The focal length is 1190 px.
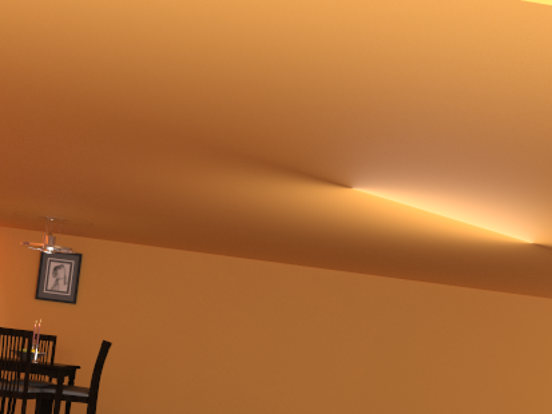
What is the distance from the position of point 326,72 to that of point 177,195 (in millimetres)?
3455

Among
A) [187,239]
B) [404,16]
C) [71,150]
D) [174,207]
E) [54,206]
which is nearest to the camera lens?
[404,16]

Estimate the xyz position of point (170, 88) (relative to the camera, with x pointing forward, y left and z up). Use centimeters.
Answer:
(447, 39, 43)

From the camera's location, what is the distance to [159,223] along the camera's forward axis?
8926 millimetres

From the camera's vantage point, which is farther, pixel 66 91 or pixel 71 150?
pixel 71 150

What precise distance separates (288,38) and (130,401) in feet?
24.5

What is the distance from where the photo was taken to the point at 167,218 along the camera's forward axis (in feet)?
28.0

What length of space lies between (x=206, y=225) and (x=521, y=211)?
2987 millimetres

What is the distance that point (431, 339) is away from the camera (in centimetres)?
1096

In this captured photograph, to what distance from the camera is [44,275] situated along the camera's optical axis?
10668mm

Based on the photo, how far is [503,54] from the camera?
348cm

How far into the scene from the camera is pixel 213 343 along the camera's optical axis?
10757 millimetres

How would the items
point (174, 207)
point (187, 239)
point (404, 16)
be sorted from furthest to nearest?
point (187, 239), point (174, 207), point (404, 16)

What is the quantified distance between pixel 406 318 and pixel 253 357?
58.2 inches

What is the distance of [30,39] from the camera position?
158 inches

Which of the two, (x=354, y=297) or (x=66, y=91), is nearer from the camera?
(x=66, y=91)

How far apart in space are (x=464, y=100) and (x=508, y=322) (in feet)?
23.9

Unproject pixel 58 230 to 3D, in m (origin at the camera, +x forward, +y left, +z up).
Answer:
(10.41, 1.89, -0.21)

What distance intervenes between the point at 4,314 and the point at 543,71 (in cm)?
783

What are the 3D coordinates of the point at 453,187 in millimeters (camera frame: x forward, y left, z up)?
(5790, -867, 93)

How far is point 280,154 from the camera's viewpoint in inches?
216

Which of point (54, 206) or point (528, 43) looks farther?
point (54, 206)

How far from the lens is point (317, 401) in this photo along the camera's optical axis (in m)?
10.8
